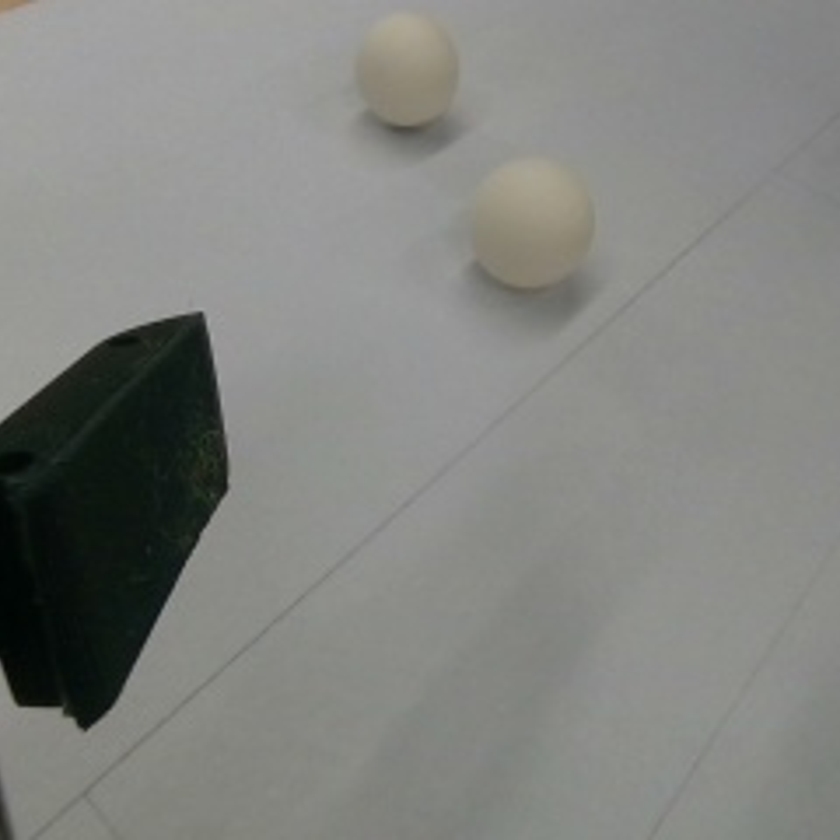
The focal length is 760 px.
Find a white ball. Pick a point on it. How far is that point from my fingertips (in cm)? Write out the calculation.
Where the fingertips would meet: pixel (522, 387), depth ≈ 10.8 cm
White ball: pixel (411, 57), depth ≈ 27.2 cm
Ahead = object depth - fingertip depth = 27.2 - 10.8 = 16.4 cm
Right of the fingertips ≈ -3.3 cm
Down from the fingertips ≈ -12.6 cm
Straight-line distance = √(ahead² + right² + down²) = √(16.4² + (-3.3)² + (-12.6)²) = 20.9 cm
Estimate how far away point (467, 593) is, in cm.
18.7
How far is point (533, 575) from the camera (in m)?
0.19
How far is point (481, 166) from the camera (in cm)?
29.0
